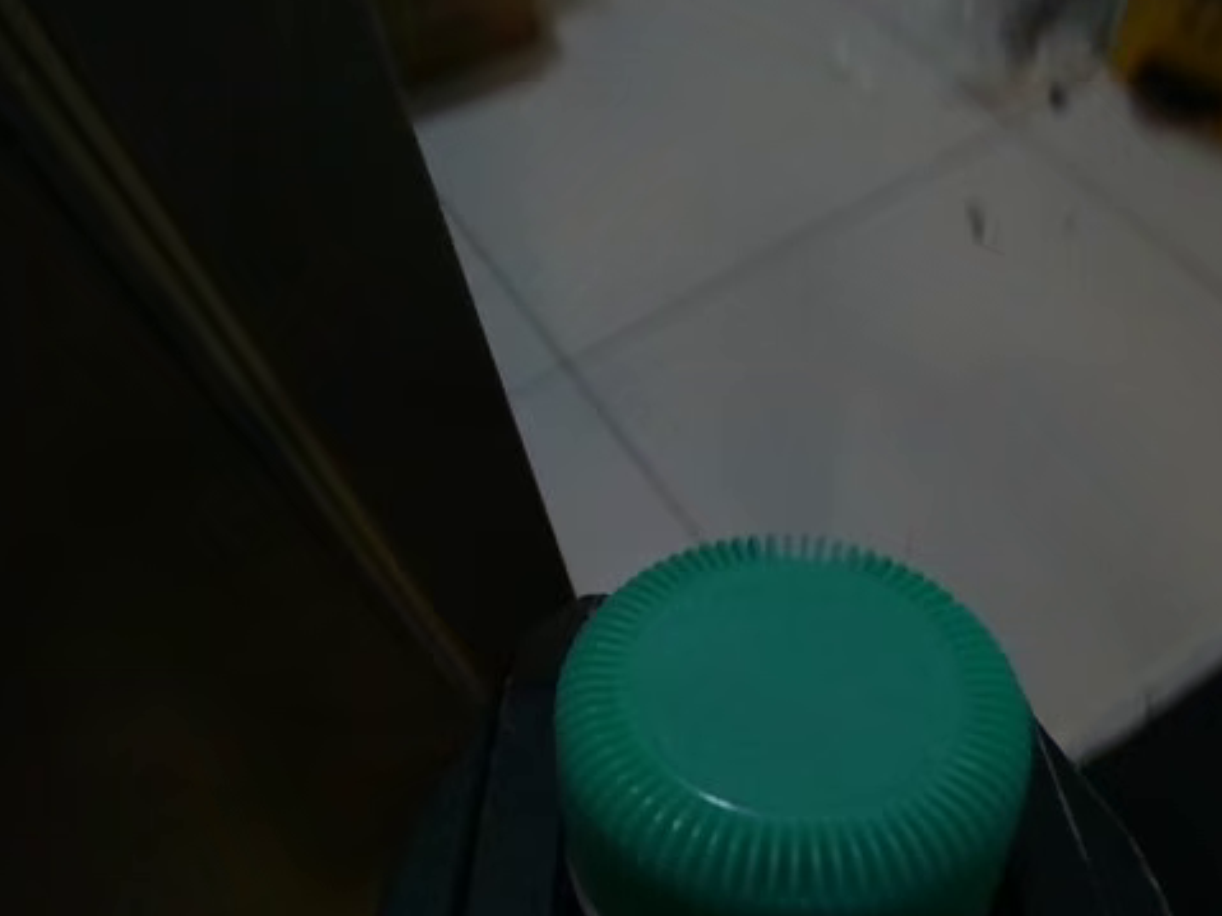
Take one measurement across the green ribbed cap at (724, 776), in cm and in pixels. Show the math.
True span ~ 2.9 cm
Endpoints: (562, 776), (1026, 776)
Span in the image = 1026 - 562 = 464 px
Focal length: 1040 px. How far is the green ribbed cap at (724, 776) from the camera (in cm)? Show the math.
Distance from the camera = focal length * true span / span in the image = 1040 * 2.9 / 464 = 6.5 cm
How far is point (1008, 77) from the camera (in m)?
1.190
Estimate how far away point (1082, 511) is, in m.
0.922
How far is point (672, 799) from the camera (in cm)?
6.2
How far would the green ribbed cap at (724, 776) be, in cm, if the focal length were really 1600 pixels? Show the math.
Distance from the camera = focal length * true span / span in the image = 1600 * 2.9 / 464 = 10.0 cm
